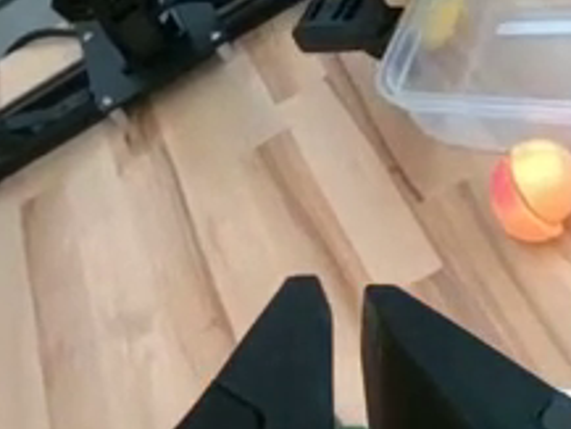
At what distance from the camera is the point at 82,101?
0.735 m

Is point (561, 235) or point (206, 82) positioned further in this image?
point (206, 82)

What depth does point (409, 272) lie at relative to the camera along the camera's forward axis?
52.5 centimetres

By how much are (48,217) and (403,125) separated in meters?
0.300

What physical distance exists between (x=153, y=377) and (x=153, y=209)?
0.146 m

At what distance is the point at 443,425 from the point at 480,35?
574 mm

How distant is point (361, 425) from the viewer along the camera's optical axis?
92mm

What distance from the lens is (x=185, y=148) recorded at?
0.675 metres

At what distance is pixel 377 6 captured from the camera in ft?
1.765

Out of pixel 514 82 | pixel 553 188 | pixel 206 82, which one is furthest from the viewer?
pixel 206 82

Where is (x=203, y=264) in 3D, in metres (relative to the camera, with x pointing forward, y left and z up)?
(0.595, 0.058, -0.034)

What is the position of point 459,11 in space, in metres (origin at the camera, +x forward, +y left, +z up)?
(0.611, -0.124, 0.146)

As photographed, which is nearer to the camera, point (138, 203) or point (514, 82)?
point (514, 82)

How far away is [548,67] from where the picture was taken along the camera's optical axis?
0.572 metres

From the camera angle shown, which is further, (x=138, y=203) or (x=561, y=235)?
(x=138, y=203)

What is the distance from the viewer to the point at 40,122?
737mm

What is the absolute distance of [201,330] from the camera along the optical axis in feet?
1.843

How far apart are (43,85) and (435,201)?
1.354 feet

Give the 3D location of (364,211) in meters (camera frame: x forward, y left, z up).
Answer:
(0.565, -0.051, 0.002)

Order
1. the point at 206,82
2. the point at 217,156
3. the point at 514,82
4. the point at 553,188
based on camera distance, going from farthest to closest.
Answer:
the point at 206,82 > the point at 217,156 > the point at 514,82 > the point at 553,188

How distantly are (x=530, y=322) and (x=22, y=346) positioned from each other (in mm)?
358

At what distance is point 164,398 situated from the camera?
0.541 metres

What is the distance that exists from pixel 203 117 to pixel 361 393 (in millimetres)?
609
